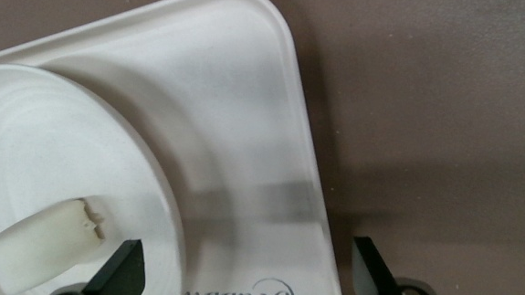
How far forward is the tray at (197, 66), measured from the fingertips along where the gripper points? I need it in centimeters. Number only. Answer: 3.1
What's the approach distance from the fingertips to the plate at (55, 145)? I need it in centimeters. Number only. Answer: 6.9
In the wrist-mounted camera's frame, is an up or a down shift needed to point at the tray? Answer: up
How do I reposition the tool tip sideways and up or down so it's aimed at the plate? I need it in centimeters. Number only. Positive means left and up. Answer: [12.9, 3.3]
